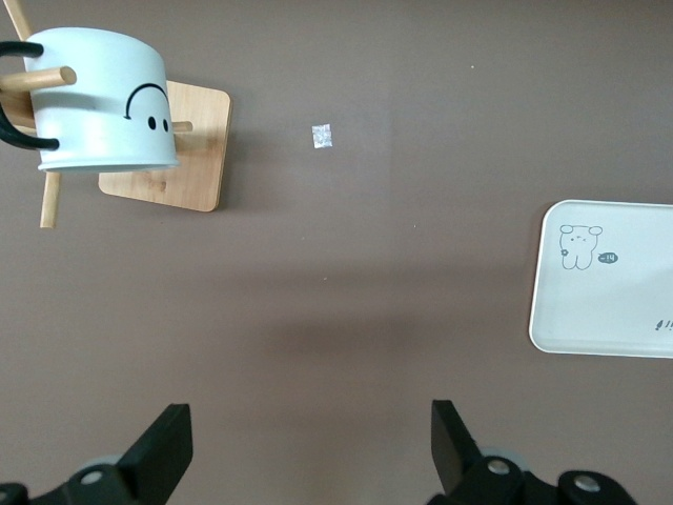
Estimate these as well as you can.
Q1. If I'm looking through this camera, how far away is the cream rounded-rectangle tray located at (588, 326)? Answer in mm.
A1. The cream rounded-rectangle tray located at (588, 326) has a depth from the camera of 583 mm.

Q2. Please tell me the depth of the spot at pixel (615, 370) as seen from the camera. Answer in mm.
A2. Relative to the camera, the spot at pixel (615, 370) sits at a depth of 597 mm.

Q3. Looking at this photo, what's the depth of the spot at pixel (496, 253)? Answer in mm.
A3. The distance between the lens and the spot at pixel (496, 253) is 570 mm.

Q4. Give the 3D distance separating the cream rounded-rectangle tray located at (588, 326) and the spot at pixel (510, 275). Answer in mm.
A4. Straight-line distance, the cream rounded-rectangle tray located at (588, 326) to the spot at pixel (510, 275): 139 mm.

